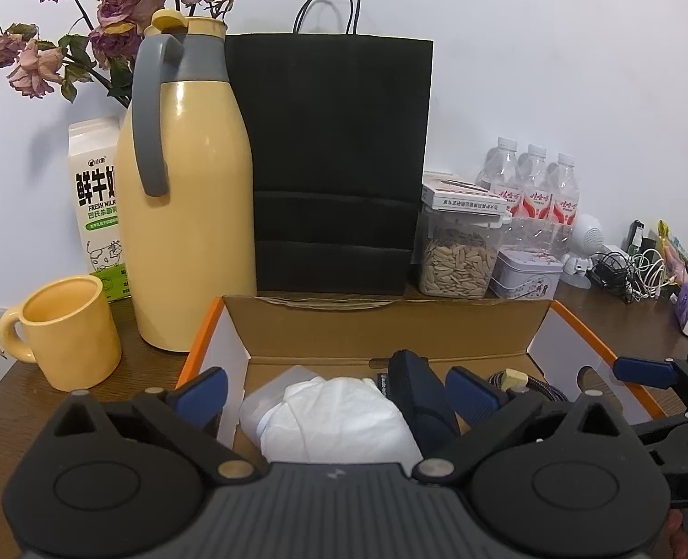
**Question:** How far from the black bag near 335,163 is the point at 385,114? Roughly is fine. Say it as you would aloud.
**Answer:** Eighty-three millimetres.

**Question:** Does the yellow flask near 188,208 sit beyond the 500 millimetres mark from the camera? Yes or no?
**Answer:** No.

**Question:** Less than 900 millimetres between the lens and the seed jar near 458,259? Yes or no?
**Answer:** Yes.

